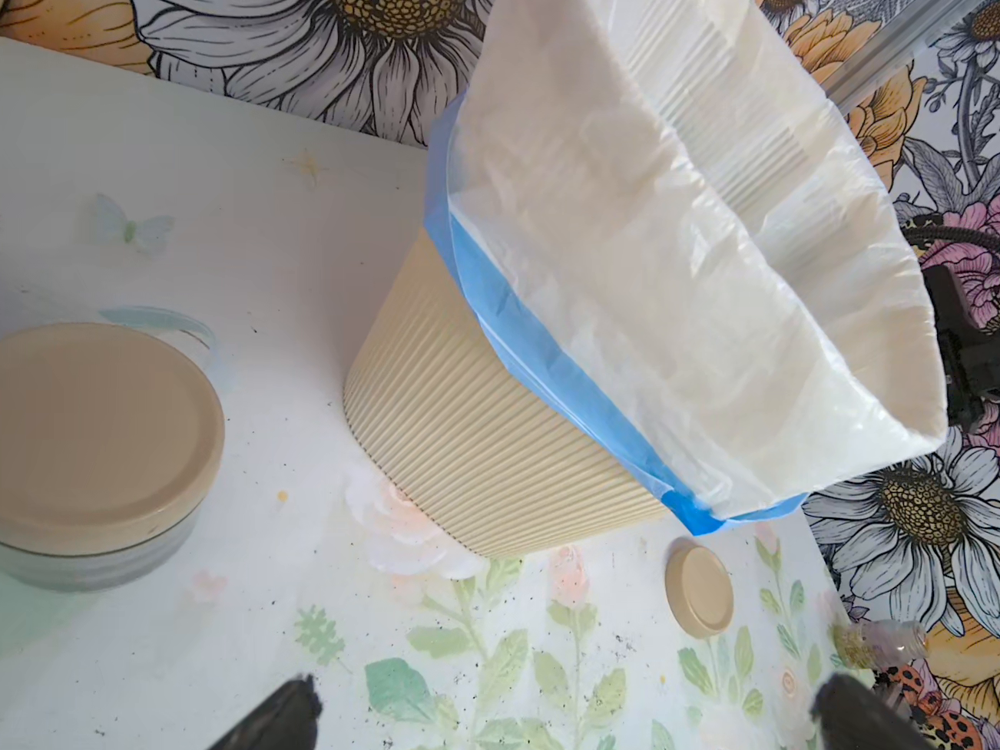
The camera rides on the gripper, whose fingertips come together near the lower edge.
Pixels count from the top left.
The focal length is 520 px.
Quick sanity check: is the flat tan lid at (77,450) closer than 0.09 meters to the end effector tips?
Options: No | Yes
No
